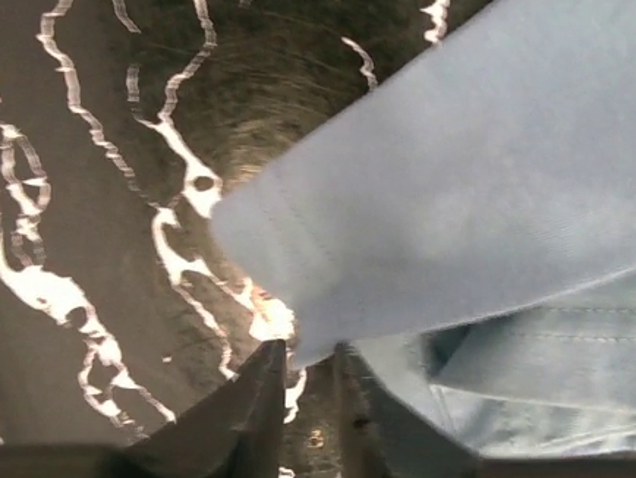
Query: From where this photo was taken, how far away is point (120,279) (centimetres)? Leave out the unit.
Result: 17.7
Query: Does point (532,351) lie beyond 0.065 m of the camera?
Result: yes
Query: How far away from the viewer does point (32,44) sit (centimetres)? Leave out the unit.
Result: 16.7
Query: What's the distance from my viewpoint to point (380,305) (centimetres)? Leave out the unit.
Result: 15.2
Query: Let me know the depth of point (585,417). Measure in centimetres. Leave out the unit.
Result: 14.9
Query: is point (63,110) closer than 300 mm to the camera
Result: yes
